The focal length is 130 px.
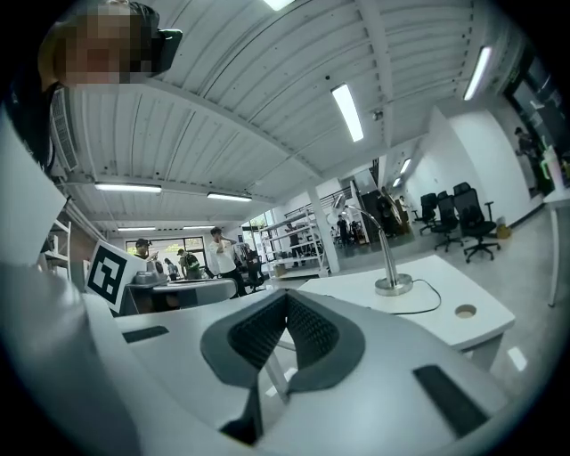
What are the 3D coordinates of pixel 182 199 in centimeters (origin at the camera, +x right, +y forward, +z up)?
(-280.6, 309.1, 74.1)

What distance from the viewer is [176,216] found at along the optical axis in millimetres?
3848

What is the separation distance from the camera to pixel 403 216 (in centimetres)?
385.2

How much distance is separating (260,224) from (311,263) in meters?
2.249

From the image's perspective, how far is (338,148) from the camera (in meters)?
2.750

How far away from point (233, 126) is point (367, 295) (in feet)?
7.444

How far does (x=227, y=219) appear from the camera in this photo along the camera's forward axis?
15.824ft

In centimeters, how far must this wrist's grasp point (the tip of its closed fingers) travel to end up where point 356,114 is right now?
229.4

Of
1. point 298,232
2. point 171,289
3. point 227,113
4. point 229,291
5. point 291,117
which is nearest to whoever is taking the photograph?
point 171,289

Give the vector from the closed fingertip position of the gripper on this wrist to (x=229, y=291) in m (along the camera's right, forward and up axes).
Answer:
(-0.067, 0.053, -0.033)

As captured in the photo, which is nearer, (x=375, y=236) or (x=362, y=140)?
(x=362, y=140)

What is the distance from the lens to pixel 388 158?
319.6cm

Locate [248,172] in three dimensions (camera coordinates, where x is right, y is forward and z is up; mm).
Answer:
(-874, 2937, 1252)

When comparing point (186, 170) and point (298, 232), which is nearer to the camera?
point (186, 170)

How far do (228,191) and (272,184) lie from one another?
1.243m

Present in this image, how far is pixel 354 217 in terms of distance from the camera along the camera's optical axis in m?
5.157

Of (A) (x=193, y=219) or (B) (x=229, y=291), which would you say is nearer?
(B) (x=229, y=291)

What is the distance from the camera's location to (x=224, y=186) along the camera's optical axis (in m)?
3.256

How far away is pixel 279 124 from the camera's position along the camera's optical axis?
6.096 ft

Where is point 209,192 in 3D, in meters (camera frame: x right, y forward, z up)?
(-1.716, 2.764, 0.759)

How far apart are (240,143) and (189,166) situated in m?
1.109

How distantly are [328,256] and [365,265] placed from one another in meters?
1.082

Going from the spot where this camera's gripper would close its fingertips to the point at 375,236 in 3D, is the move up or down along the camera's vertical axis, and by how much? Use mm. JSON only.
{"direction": "down", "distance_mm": 318}

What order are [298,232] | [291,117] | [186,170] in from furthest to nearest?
1. [298,232]
2. [186,170]
3. [291,117]

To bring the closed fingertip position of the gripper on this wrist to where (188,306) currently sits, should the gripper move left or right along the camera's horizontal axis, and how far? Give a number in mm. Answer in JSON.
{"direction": "left", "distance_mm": 108}

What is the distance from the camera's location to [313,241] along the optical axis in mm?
3438

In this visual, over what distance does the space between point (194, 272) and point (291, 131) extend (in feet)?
13.593
